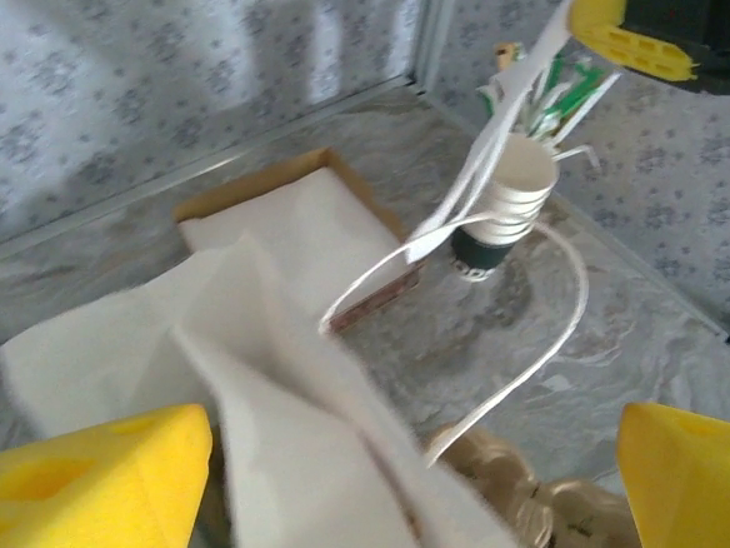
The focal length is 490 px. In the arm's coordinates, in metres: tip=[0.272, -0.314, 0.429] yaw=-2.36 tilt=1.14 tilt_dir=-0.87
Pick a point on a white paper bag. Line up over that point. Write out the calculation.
White paper bag: at (326, 469)
Where the gripper would land: below the image
Offset right in the image ≈ -0.014 m
Offset up in the image ≈ 0.047 m
Image right, in the arm's axes = (cos(yaw), sin(yaw)) = (cos(-2.36), sin(-2.36)) = (-0.710, -0.704)
Image up, in the arm's axes = (-sin(yaw), cos(yaw)) = (0.704, -0.710)
Move = offset right * image right + offset up * image up = -0.014 * (-0.710, -0.704) + 0.047 * (0.704, -0.710) = (0.043, -0.024) m
New position = tip + move = (0.272, -0.314) + (0.043, -0.024) = (0.315, -0.338) m
Distance to move = sqrt(0.043^2 + (-0.024)^2) = 0.049 m
Already lined up (within 0.02 m)? 0.049 >= 0.02, so no
